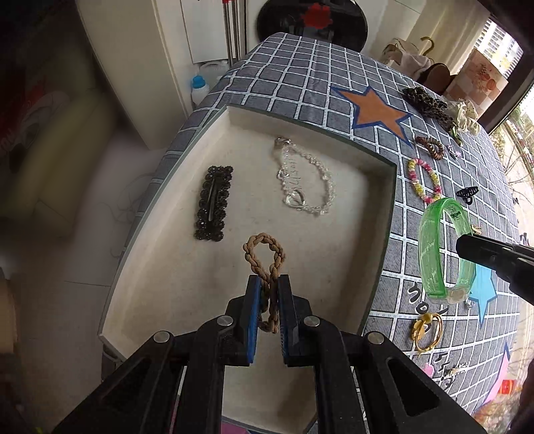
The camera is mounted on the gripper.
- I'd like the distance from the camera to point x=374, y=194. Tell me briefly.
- Looks like 0.211m.
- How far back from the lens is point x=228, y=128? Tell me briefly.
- 0.234m from the camera.
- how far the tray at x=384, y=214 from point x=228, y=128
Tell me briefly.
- Close to 0.206m.
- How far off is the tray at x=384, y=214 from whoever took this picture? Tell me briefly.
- Somewhere near 0.184m.
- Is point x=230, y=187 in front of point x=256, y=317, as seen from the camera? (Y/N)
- N.
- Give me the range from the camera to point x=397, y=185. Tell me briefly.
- Point x=397, y=185 sits about 0.222m away.
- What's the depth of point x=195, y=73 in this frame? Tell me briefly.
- About 0.748m.
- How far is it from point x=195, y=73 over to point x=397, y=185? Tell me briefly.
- Close to 1.025m.
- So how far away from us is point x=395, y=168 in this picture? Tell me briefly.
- I'd say 0.187m.
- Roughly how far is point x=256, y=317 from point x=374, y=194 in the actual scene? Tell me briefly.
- approx 0.191m
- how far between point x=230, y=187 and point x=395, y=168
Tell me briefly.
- approx 0.180m
